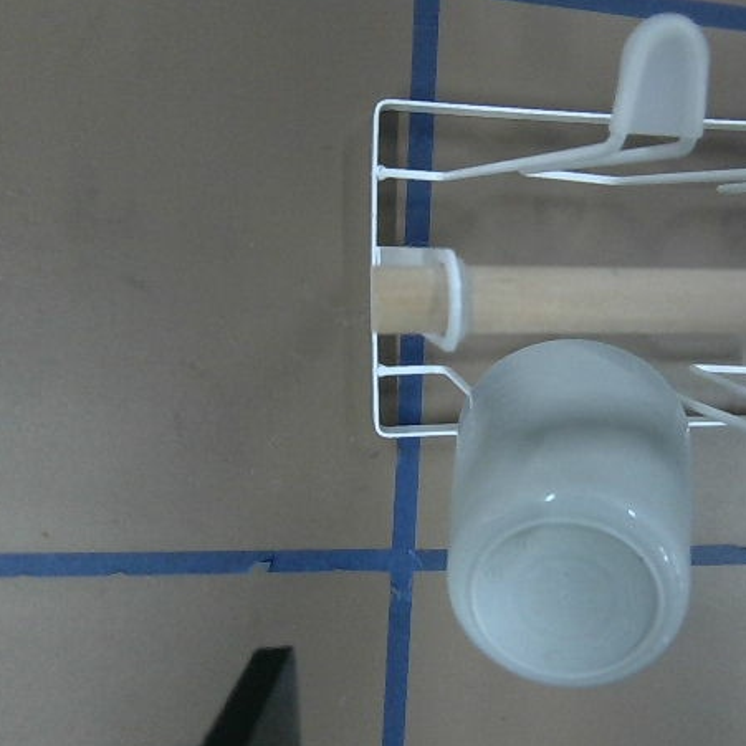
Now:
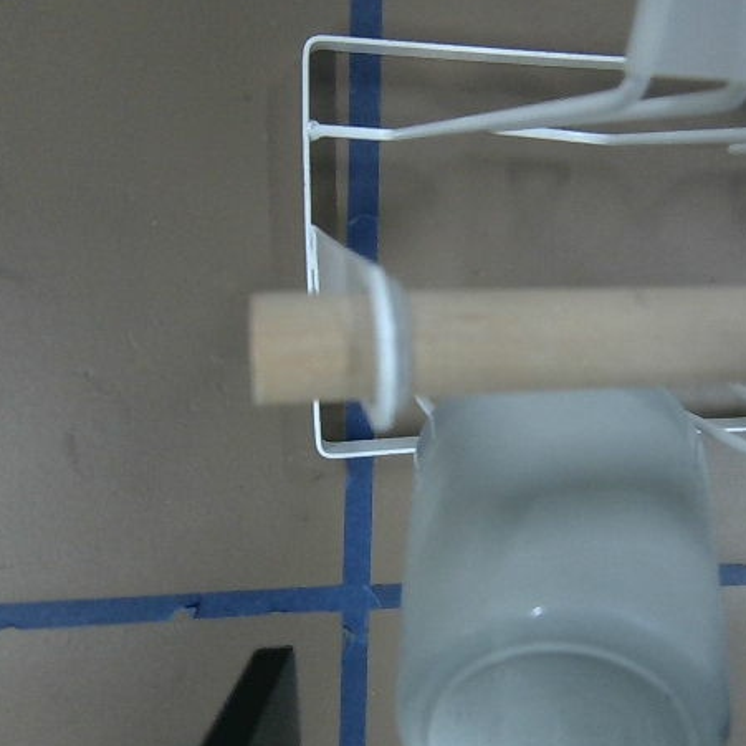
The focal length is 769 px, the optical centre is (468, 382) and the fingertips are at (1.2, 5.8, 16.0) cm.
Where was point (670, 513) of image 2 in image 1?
[652, 445]
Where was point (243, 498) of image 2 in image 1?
[313, 471]
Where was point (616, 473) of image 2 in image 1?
[610, 415]
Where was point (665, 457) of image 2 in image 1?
[649, 409]
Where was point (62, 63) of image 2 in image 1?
[186, 120]
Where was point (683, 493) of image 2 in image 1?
[662, 434]
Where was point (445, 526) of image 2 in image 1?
[485, 450]
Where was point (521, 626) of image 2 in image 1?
[538, 507]
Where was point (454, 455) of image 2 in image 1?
[490, 407]
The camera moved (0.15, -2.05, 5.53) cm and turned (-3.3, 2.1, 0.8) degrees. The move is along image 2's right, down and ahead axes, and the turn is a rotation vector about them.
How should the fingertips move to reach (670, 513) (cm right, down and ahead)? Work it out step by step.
Same point in image 1: (652, 445)
Lens distortion: small
Corrected for the turn = (652, 445) rotated by (3.3, -2.1, -0.8) degrees = (622, 398)
Shift in y = 398 - 513 = -115 px
Pixels from centre = 398 - 382 = 16 px
Depth = (focal length * move down - pixels from centre * move ahead) / shift = (769 * (-2.05) - 16 * 5.53) / (-115) = (-1576.45 - 88.48) / (-115) = -1664.93 / (-115) = 14.5 cm
Right of the camera = (x - centre x) * depth / focal length = (670 - 468) * 14.5 / 769 = 3.8 cm
Down from the camera = (y - centre y) * depth / focal length = (513 - 382) * 14.5 / 769 = 2.5 cm
From the fingertips = (right, down, depth) - fingertips = (3.8, 2.5, 14.5) - (1.2, 5.8, 16.0) = (2.6, -3.3, -1.5) cm
Would the fingertips close on that exact spot? no
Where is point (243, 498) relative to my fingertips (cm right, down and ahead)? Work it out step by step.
Same point in image 1: (313, 471)
Lens distortion: small
Corrected for the turn = (313, 471) rotated by (3.3, -2.1, -0.8) degrees = (285, 429)
Shift in y = 429 - 498 = -69 px
Pixels from centre = 429 - 382 = 47 px
Depth = (focal length * move down - pixels from centre * move ahead) / shift = (769 * (-2.05) - 47 * 5.53) / (-69) = (-1576.45 - 259.91) / (-69) = -1836.36 / (-69) = 26.6 cm
Right of the camera = (x - centre x) * depth / focal length = (243 - 468) * 26.6 / 769 = -7.8 cm
Down from the camera = (y - centre y) * depth / focal length = (498 - 382) * 26.6 / 769 = 4.0 cm
From the fingertips = (right, down, depth) - fingertips = (-7.8, 4.0, 26.6) - (1.2, 5.8, 16.0) = (-9.0, -1.8, 10.6) cm
Would the fingertips close on that exact spot? no
